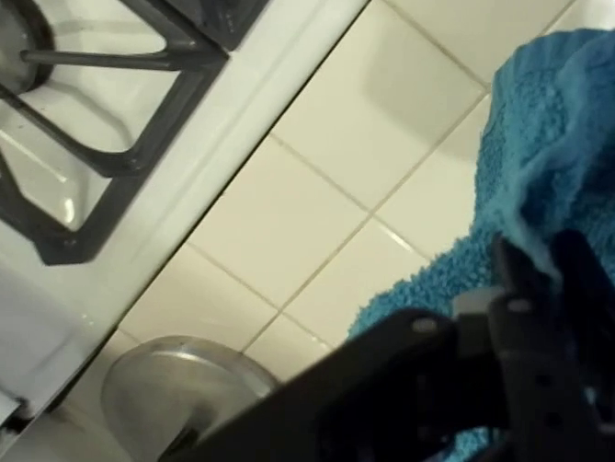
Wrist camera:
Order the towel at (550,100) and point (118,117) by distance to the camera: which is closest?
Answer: The towel at (550,100).
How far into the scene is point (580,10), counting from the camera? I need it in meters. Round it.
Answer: 0.32 m.
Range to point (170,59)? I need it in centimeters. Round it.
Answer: 40 cm.
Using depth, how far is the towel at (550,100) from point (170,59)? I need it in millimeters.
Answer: 289 mm.
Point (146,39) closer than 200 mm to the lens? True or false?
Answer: False.
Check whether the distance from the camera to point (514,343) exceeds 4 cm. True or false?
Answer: True.
